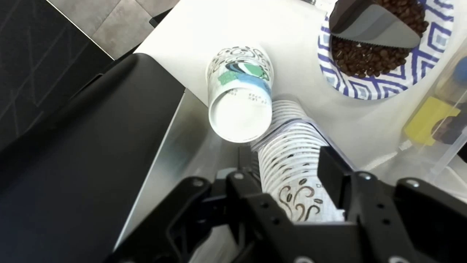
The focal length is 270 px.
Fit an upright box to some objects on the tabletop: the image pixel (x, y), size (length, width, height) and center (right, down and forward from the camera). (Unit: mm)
- white paper cup: [239, 79]; [82, 73, 112]; [4, -55, 316] mm

